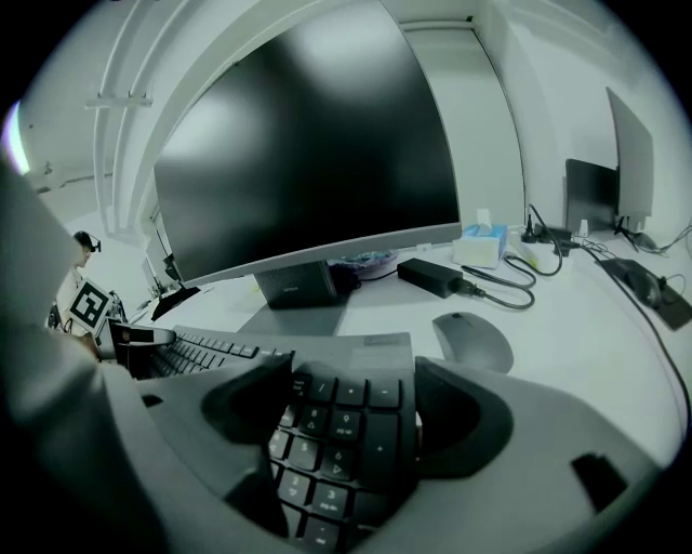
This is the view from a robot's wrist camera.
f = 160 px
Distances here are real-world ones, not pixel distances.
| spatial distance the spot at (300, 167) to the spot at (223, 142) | 14 centimetres |
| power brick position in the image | (433, 276) |
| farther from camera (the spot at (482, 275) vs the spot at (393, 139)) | the spot at (482, 275) |
